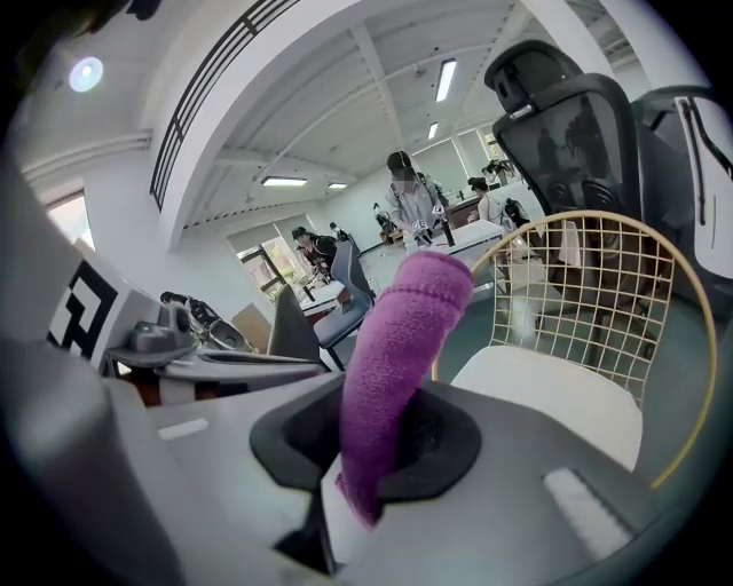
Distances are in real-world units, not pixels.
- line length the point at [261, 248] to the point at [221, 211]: 128.9 cm
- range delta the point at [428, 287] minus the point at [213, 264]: -250.6 cm
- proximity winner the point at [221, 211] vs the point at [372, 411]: The point at [372, 411]
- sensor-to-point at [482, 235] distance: 94.1 cm
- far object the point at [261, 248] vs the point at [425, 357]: The point at [261, 248]
